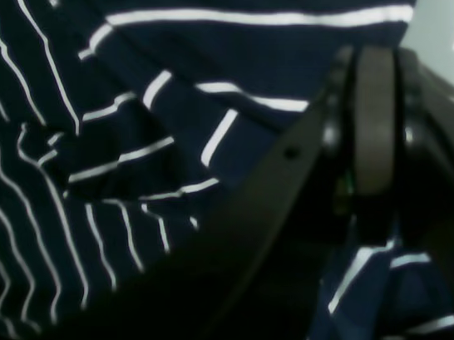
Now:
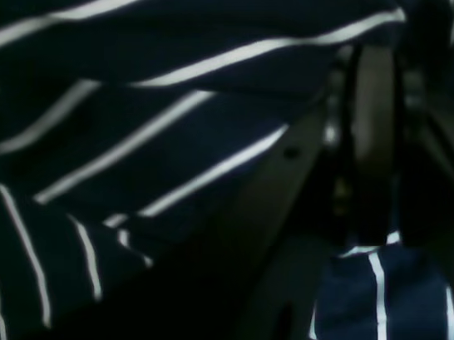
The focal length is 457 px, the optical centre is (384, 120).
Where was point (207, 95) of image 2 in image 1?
hidden
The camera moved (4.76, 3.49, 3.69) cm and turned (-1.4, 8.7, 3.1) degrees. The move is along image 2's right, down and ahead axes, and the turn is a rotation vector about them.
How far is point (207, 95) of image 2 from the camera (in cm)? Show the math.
Same point in image 1: hidden, so can't triangulate
Estimated depth ≈ 16.6 cm
